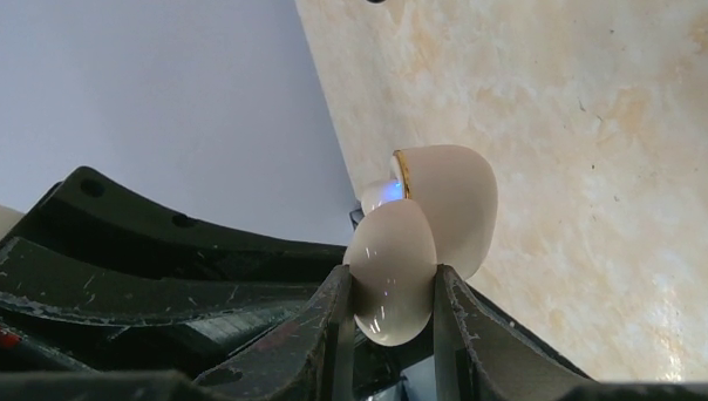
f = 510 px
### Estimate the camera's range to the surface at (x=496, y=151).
I'd estimate 31.9 cm.

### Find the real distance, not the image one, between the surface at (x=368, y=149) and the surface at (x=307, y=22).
I get 19.4 cm.

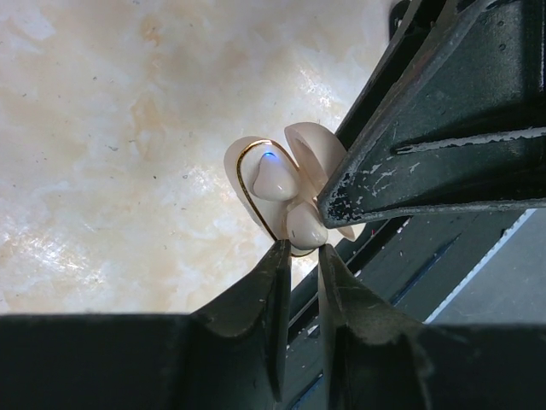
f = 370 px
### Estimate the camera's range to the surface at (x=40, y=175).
I'd estimate 22.4 cm.

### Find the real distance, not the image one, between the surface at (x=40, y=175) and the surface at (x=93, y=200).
I get 3.1 cm.

